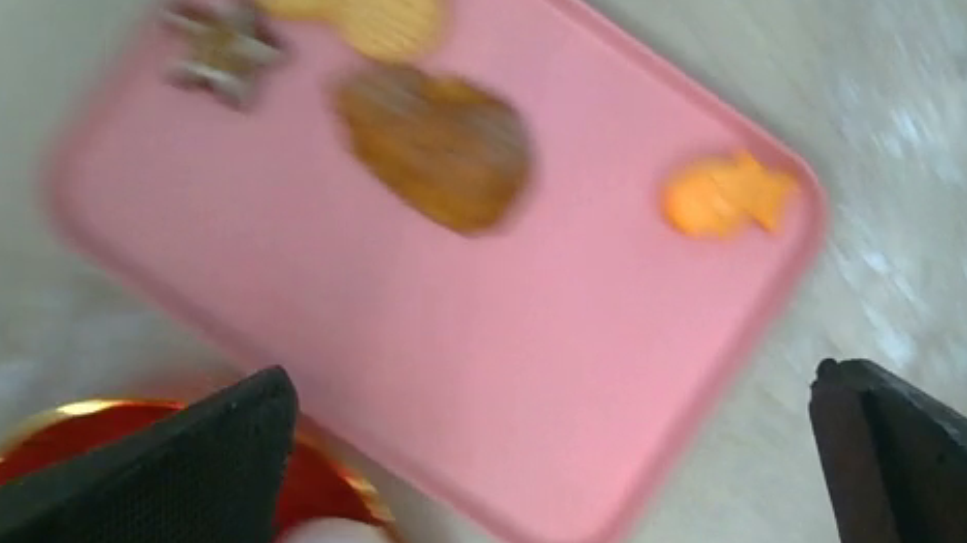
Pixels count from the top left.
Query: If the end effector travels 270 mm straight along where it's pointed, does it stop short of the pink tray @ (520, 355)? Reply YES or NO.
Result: NO.
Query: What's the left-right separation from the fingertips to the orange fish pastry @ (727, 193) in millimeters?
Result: Right by 59 mm.
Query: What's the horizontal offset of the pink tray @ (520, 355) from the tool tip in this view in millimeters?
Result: Left by 36 mm.
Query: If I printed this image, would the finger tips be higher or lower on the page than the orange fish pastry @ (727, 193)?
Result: Lower.
